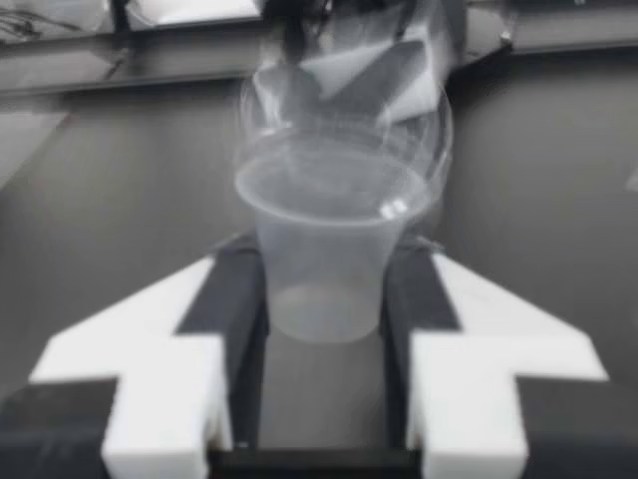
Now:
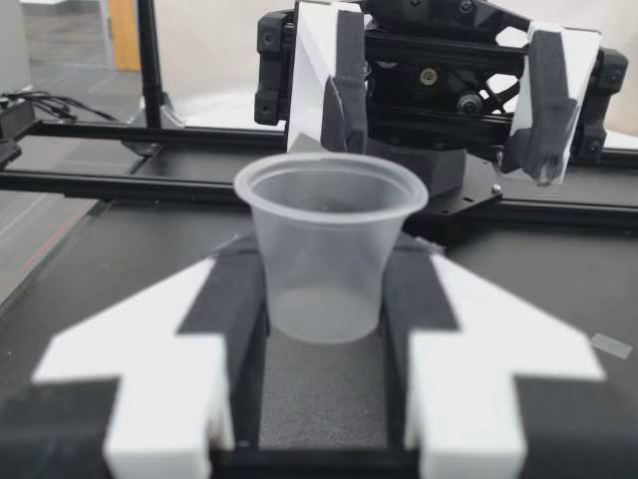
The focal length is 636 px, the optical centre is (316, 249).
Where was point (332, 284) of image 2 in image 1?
moved
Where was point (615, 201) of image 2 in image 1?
out of view
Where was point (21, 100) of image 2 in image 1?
out of view
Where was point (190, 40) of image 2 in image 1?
out of view
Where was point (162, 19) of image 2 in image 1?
out of view
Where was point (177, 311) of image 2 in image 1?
on the gripper
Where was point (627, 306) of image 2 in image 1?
out of view
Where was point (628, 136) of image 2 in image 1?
out of view
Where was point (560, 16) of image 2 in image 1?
out of view
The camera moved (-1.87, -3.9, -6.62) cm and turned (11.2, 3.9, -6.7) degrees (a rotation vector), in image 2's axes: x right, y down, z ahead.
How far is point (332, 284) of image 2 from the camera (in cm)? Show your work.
Match in image 1: it moved, so can't triangulate
Depth by eye ≈ 10.1 cm
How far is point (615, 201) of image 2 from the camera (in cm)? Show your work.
Match in image 1: out of view, so can't triangulate
Depth by eye ≈ 67.2 cm
